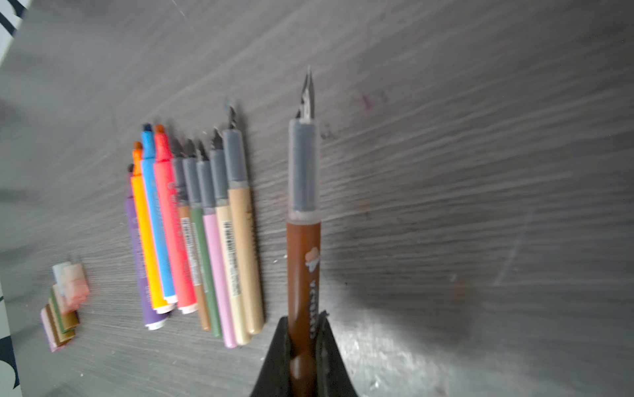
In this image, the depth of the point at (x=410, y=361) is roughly 0.097 m.
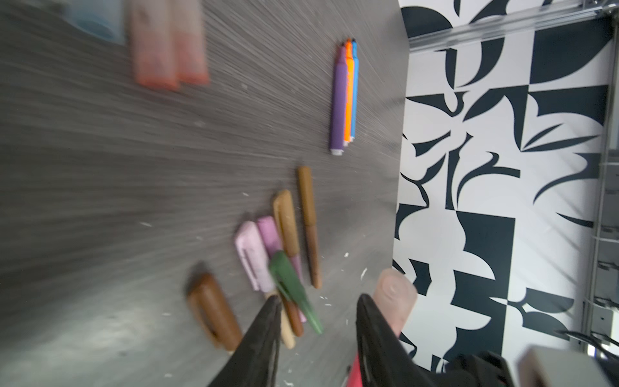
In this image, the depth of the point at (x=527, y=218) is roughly 0.562 m.
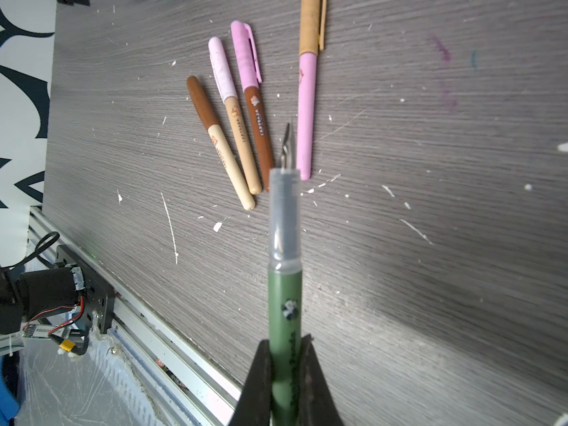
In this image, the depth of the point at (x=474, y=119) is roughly 0.123 m.
